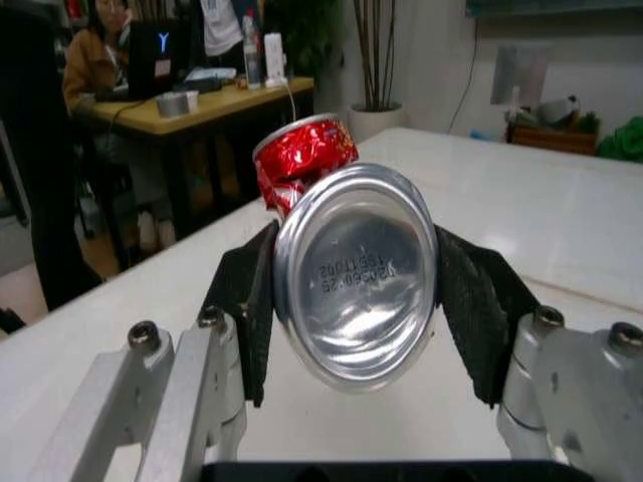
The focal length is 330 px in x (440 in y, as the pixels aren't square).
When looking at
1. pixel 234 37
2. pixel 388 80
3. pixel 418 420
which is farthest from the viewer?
pixel 388 80

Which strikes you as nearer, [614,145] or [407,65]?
[614,145]

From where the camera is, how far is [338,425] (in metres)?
0.20

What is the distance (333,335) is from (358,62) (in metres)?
2.63

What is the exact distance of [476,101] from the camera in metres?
2.05

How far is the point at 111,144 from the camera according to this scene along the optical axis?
1771 mm

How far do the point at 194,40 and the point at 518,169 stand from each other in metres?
1.75

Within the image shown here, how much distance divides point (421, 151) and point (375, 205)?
19.89 inches

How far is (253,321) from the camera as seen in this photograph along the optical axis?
0.294 feet

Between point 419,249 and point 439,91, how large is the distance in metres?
2.33

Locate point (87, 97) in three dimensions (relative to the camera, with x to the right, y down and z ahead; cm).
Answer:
(-108.5, -51.9, 152.0)

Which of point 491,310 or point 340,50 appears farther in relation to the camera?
point 340,50

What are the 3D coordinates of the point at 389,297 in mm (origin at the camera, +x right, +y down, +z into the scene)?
(26, 15, 121)

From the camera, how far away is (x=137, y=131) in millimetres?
1151

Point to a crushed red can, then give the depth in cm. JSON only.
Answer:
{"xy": [343, 251], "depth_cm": 12.0}

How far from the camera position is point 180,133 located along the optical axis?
1.09m

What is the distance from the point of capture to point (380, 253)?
12.1cm

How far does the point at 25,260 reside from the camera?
2.04 metres
